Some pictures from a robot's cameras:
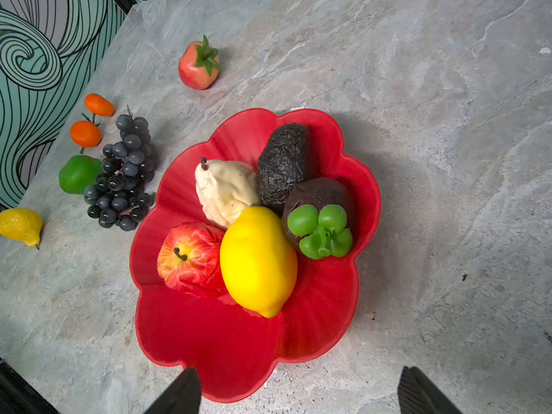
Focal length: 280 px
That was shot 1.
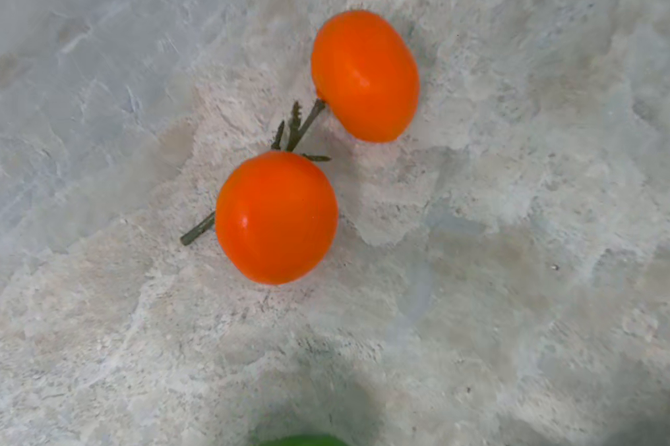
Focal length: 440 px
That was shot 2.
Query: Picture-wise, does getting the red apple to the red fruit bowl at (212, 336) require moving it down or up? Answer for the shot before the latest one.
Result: Down
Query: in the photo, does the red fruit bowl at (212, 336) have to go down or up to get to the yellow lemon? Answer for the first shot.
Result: Up
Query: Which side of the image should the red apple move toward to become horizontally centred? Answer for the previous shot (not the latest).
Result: Right
